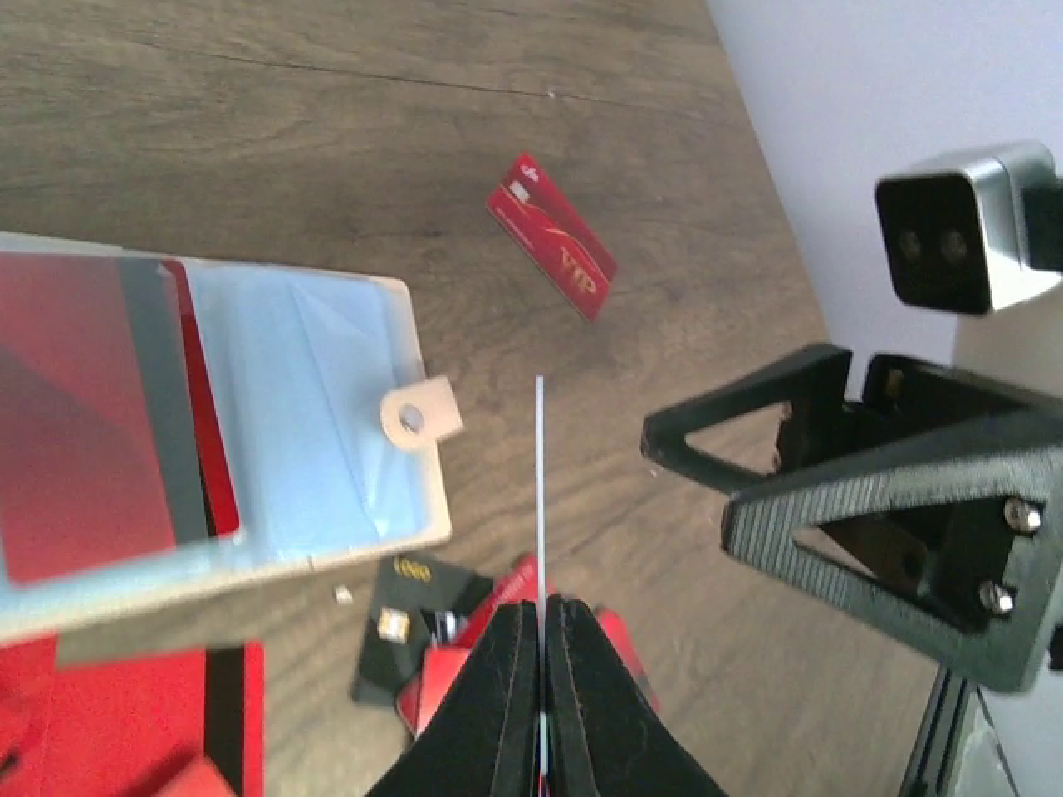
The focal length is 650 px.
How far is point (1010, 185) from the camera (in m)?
0.161
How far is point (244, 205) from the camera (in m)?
0.227
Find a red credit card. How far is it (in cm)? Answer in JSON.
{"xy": [529, 206], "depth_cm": 34.0}
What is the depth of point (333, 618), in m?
0.213
